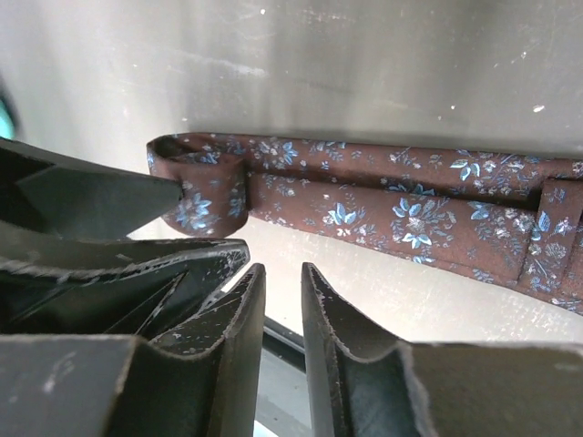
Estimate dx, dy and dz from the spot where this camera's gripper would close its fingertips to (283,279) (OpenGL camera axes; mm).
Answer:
(-2, -22, -108)

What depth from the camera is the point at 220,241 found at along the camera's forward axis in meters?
0.150

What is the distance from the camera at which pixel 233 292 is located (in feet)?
0.351

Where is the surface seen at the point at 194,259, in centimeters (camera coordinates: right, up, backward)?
(-3.7, -1.4, -13.5)

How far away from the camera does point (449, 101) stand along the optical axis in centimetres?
14.8

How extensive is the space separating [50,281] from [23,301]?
0.010 meters

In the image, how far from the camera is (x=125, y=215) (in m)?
0.179

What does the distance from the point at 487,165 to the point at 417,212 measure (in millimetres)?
35

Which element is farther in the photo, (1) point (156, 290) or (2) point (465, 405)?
(1) point (156, 290)

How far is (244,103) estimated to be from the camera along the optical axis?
205mm

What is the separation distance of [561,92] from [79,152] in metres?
0.363

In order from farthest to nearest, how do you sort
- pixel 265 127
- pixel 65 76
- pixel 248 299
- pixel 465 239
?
pixel 65 76 → pixel 265 127 → pixel 465 239 → pixel 248 299

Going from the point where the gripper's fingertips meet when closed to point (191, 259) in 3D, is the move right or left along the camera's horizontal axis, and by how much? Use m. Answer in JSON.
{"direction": "left", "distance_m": 0.034}

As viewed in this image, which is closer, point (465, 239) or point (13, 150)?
point (13, 150)

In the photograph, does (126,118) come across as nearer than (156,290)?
No

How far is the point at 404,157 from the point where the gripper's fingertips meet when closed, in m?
0.077

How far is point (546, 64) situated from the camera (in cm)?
12.6

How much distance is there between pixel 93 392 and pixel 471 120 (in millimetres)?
159

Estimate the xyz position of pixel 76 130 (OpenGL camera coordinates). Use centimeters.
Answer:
(-19.5, 8.2, -32.0)

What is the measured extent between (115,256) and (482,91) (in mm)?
147

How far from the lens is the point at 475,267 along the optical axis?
0.525 ft

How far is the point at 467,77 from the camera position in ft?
0.462

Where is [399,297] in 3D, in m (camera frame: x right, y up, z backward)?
(0.063, -0.044, -0.208)

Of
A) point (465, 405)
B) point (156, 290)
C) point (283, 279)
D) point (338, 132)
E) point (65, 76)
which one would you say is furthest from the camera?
point (65, 76)

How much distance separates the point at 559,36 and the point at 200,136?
0.187 metres

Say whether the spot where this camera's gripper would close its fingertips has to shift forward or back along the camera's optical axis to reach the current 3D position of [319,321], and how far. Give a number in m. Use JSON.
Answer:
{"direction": "back", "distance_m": 0.051}

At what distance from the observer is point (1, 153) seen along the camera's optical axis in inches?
5.14
